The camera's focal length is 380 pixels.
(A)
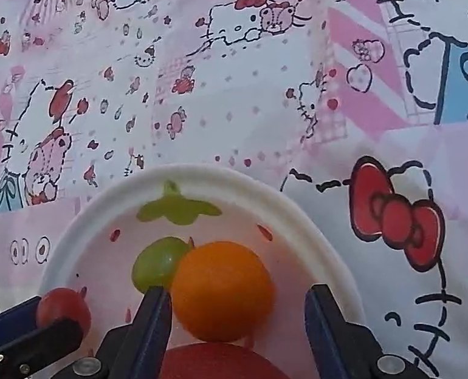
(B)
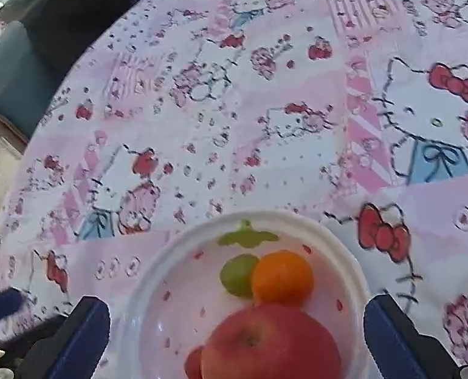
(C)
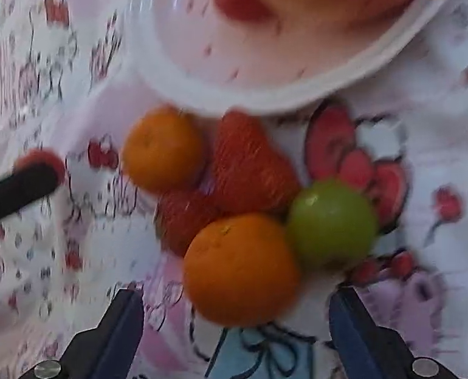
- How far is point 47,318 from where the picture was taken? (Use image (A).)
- 16.7cm.
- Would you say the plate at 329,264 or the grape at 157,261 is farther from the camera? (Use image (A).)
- The grape.
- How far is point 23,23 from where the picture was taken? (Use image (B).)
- 55.5cm.
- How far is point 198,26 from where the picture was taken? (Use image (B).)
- 55.3cm.
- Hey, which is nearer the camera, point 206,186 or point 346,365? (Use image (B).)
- Point 346,365.
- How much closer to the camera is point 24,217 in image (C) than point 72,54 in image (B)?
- 35.0cm.
